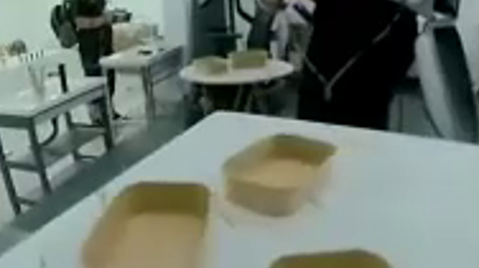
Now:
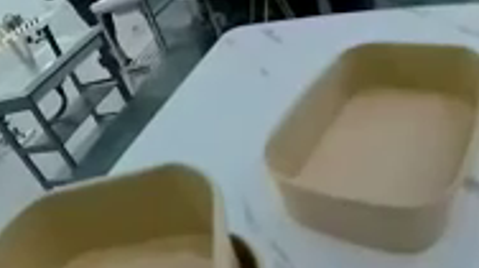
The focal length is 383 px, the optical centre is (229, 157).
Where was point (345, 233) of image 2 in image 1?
[254, 204]
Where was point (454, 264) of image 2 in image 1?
[298, 223]
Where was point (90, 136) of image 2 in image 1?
[67, 169]
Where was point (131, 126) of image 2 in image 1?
[107, 170]
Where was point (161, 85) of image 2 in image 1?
[143, 143]
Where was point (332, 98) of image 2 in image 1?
[265, 154]
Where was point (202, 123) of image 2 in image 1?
[193, 155]
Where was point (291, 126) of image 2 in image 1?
[241, 159]
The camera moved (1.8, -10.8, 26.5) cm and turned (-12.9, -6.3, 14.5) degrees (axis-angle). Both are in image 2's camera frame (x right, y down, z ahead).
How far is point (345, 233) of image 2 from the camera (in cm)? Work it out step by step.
Match in image 1: (254, 204)
Lens distortion: small
Without the rotation = (254, 204) rotated by (12.9, 6.3, -14.5) degrees = (297, 105)
Shift in y = 105 − 233 = -128 px
Pixels from centre = 105 − 157 = -52 px
Depth = (focal length × move down − pixels from centre × move ahead) / shift = (383 × (-10.8) − (-52) × 26.5) / (-128) = (-4136.4 − (-1378)) / (-128) = -2758.4 / (-128) = 21.6 cm
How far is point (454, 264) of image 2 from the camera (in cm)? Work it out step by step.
Match in image 1: (298, 223)
Lens distortion: too large to triangulate
Depth by eye ≈ 18.3 cm
